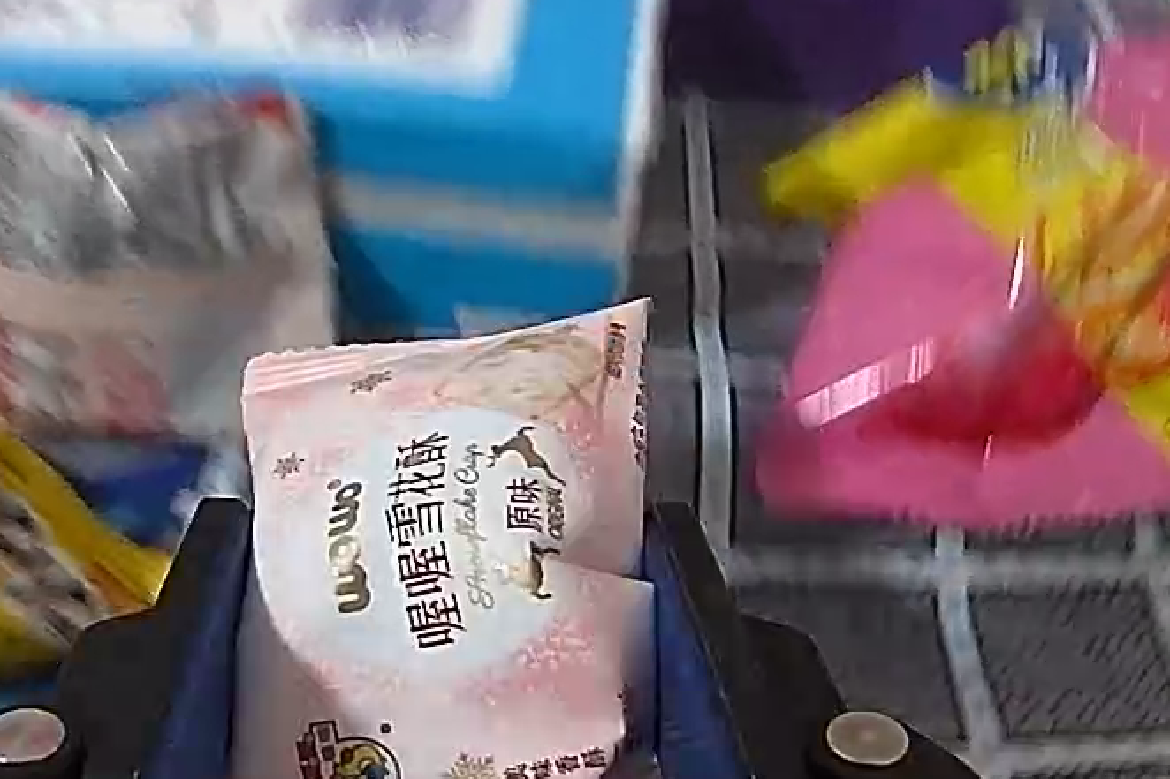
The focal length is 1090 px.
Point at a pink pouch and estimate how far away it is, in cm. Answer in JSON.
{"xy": [439, 746], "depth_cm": 9.4}
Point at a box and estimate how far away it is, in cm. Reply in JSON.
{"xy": [458, 11], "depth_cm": 18.0}
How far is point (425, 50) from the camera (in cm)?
17.4
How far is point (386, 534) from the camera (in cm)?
10.2
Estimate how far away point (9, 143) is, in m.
0.169
